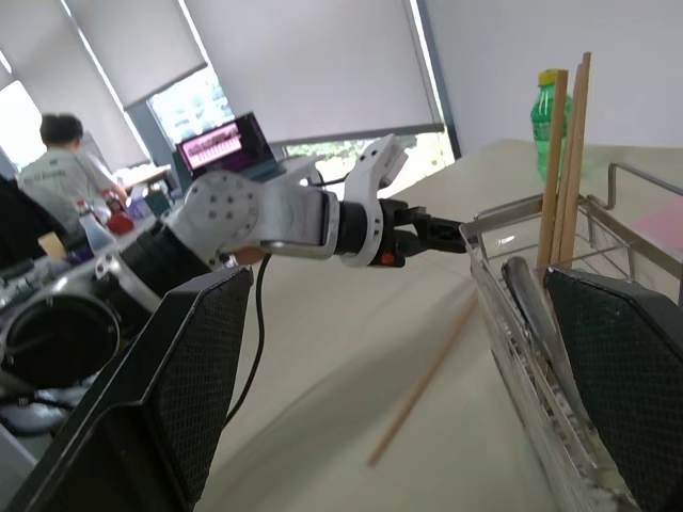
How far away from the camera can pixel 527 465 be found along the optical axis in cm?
28.1

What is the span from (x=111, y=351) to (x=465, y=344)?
0.301 m

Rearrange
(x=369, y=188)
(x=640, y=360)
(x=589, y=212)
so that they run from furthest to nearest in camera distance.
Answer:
(x=369, y=188), (x=589, y=212), (x=640, y=360)

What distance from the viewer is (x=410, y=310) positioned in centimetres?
48.1

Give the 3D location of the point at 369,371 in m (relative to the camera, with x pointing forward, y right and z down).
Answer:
(0.416, 0.032, 0.115)

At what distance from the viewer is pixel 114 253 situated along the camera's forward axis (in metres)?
0.304

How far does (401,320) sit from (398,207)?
14.7 cm

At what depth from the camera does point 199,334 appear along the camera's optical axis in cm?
7.1

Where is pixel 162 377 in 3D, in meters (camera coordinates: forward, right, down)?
(0.060, -0.025, 0.018)

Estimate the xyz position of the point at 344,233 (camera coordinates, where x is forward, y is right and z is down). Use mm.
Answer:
(357, 6, -19)

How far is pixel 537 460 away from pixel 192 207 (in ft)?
0.968

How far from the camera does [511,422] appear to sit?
0.314 m

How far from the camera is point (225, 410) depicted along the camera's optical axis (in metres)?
0.078

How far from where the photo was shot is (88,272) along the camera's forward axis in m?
0.301

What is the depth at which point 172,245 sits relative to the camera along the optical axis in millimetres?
302

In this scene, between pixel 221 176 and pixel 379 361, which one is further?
pixel 379 361

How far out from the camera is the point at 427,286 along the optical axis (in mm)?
515

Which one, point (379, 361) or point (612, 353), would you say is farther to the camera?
point (379, 361)

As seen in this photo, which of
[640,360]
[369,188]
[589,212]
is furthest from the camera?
[369,188]

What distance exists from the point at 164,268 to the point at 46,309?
0.075 meters

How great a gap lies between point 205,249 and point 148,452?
26.2 centimetres

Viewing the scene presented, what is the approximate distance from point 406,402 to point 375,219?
0.160m
